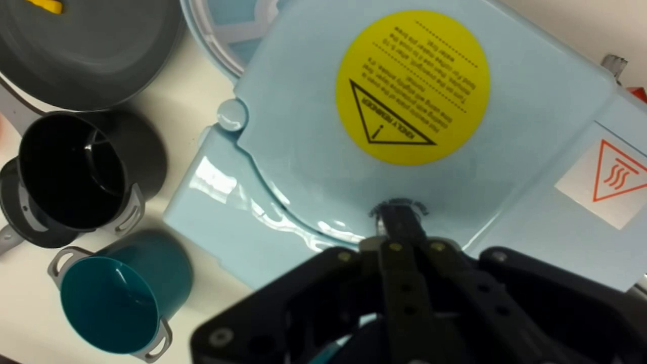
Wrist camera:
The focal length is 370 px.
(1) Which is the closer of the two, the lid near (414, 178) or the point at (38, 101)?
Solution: The lid near (414, 178)
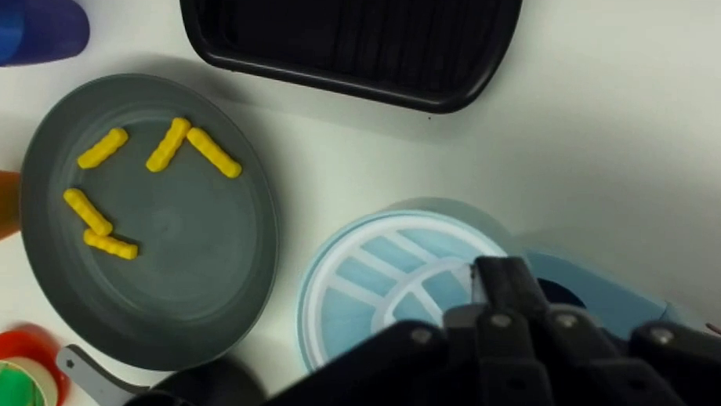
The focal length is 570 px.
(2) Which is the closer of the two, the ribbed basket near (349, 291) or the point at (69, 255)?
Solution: The ribbed basket near (349, 291)
